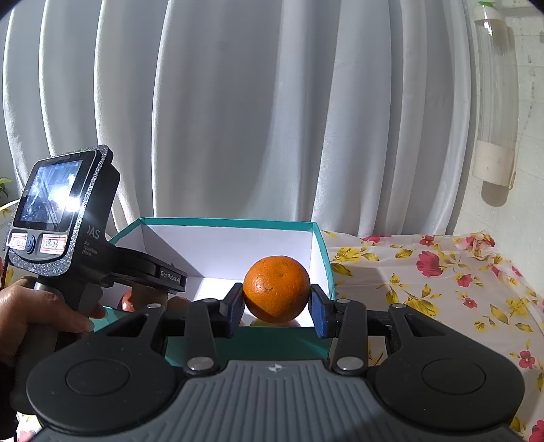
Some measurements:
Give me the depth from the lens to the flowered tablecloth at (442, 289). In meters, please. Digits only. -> 0.375
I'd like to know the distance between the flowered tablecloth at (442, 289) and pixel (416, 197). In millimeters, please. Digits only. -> 277
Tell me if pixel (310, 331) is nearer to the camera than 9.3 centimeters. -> No
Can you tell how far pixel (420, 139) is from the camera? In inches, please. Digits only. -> 19.3
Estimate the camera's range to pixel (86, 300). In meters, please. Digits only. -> 0.135
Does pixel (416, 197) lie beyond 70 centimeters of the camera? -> No
